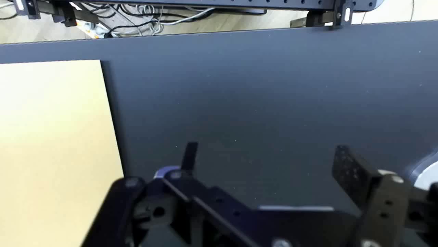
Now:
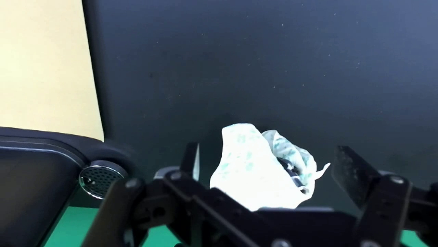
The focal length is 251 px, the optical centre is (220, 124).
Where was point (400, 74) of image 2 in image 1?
hidden
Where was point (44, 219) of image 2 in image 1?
out of view
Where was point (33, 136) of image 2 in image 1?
out of view
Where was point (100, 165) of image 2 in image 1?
out of view
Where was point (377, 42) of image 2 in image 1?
[315, 160]
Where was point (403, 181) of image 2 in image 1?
on the gripper
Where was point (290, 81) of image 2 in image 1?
[265, 192]
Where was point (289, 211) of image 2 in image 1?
on the gripper
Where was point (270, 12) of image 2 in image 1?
[240, 157]
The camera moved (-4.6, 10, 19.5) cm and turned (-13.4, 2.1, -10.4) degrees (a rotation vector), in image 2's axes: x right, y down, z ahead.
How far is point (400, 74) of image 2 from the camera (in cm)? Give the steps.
In image 1: hidden, so can't triangulate
Depth ≈ 39.0 cm
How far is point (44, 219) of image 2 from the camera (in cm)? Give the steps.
In image 1: out of view, so can't triangulate
Depth ≈ 38.2 cm
